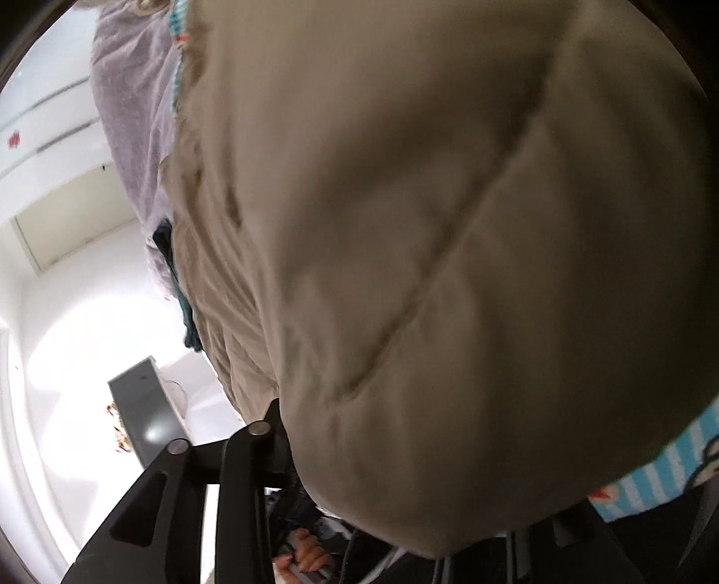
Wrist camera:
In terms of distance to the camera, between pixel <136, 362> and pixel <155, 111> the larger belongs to pixel <136, 362>.
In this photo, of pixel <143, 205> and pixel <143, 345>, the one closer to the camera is pixel <143, 205>.
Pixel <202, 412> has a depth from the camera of 1.53 m.
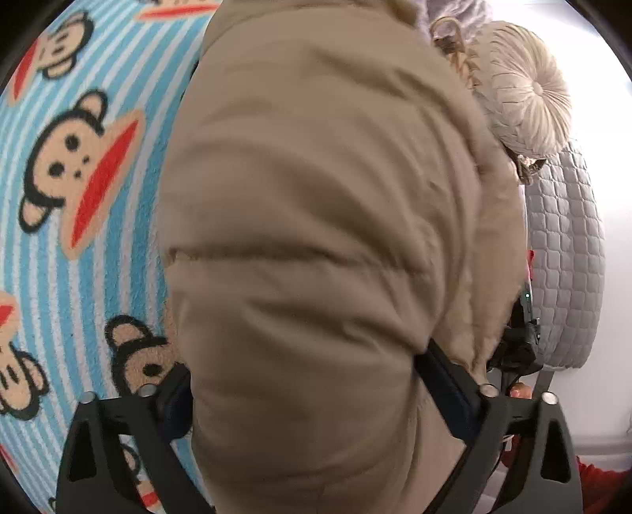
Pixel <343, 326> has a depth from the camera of 0.07 m.
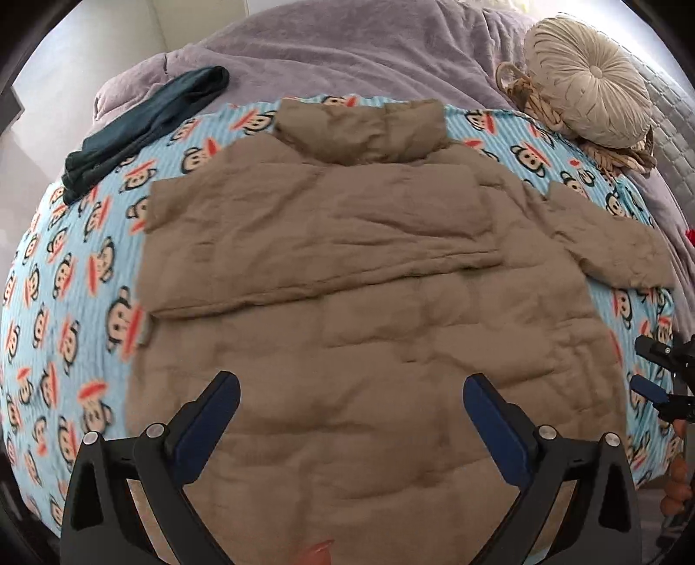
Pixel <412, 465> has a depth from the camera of 0.17 m.
